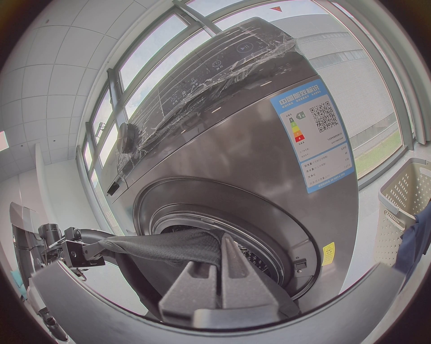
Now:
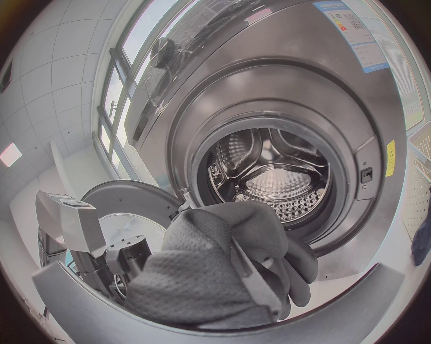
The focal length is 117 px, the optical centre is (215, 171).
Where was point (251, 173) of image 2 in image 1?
hidden
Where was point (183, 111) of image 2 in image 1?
[144, 195]
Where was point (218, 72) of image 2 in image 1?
[166, 178]
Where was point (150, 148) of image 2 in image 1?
[121, 207]
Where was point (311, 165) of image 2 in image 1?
hidden
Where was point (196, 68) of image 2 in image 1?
[150, 168]
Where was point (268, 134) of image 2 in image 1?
hidden
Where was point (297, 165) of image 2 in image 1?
hidden
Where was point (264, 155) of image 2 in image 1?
hidden
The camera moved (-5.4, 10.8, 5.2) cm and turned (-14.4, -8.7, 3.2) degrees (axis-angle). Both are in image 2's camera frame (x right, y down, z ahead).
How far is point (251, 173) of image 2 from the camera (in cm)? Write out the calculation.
Match in image 1: hidden, so can't triangulate
Depth ≈ 52.7 cm
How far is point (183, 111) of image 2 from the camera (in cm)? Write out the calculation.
Match in image 1: (144, 195)
Lens distortion: too large to triangulate
Depth ≈ 19.3 cm
